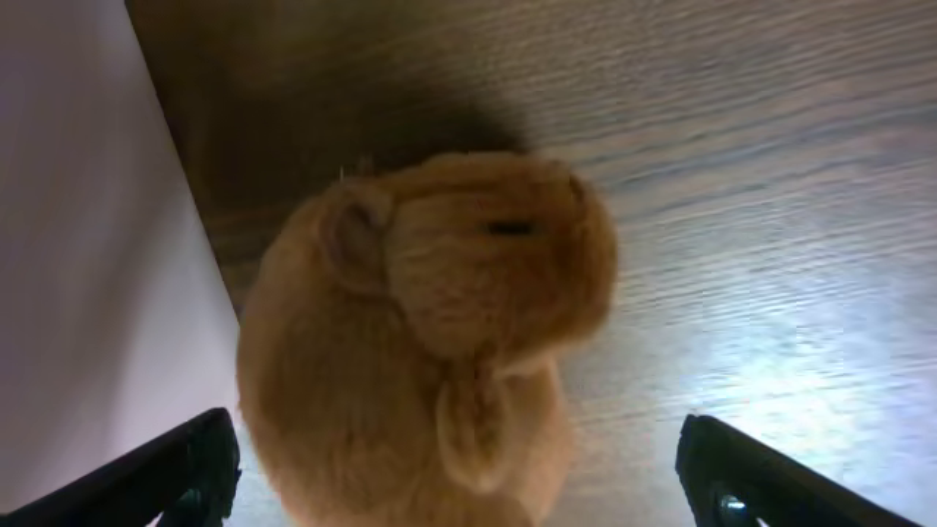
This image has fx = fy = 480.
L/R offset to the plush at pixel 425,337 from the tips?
left 0.8 cm
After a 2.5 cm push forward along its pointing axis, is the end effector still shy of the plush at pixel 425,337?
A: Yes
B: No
B: No
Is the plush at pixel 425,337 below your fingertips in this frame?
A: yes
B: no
B: no
